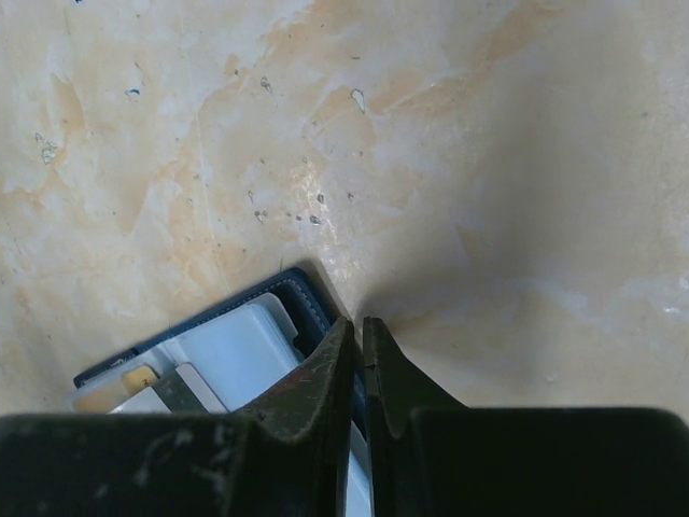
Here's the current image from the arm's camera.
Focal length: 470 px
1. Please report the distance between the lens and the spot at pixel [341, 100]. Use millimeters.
130 millimeters
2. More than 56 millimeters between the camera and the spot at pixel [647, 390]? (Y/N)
Y
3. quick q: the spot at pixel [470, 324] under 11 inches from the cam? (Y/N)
Y
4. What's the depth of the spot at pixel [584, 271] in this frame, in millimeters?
117 millimeters
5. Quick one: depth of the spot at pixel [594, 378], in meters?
0.125 meters
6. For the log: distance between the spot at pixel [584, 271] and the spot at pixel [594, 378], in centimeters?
3.2 centimeters
